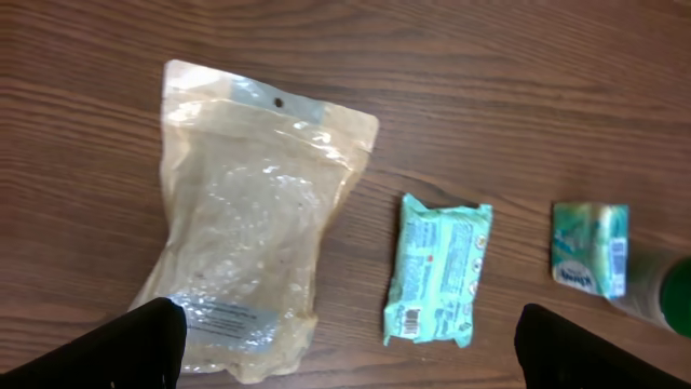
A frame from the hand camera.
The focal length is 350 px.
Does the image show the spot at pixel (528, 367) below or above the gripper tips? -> In the image, the spot at pixel (528, 367) is below the gripper tips.
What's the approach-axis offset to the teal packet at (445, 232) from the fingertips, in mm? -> The fingertips would draw even with the teal packet at (445, 232) after a forward move of 169 mm.
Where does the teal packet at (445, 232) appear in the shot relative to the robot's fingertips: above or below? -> In the shot, the teal packet at (445, 232) is above the robot's fingertips.
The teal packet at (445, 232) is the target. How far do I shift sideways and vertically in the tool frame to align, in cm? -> In the gripper's frame, pointing the fingers straight at the teal packet at (445, 232) calls for a shift of 8.0 cm right and 7.9 cm down.
